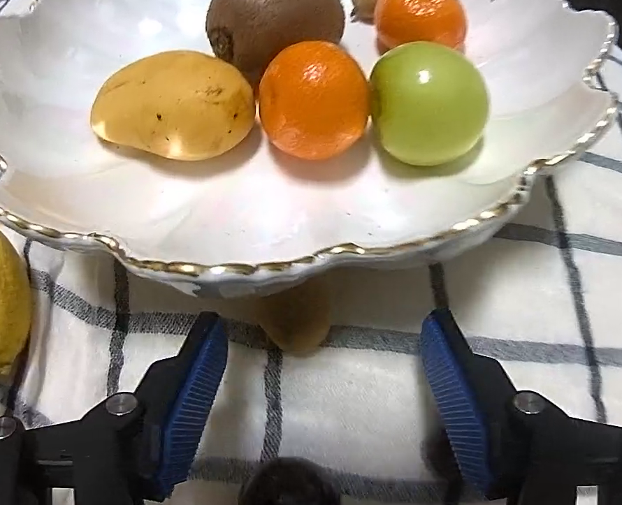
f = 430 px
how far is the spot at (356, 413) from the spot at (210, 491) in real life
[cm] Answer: Looks like 5.6 cm.
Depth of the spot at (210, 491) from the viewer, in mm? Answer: I'd estimate 124 mm.
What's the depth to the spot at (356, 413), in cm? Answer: I'd say 13.7 cm.
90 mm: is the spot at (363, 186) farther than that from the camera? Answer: Yes.
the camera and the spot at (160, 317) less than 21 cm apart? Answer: Yes.
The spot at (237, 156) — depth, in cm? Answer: 17.7 cm from the camera.
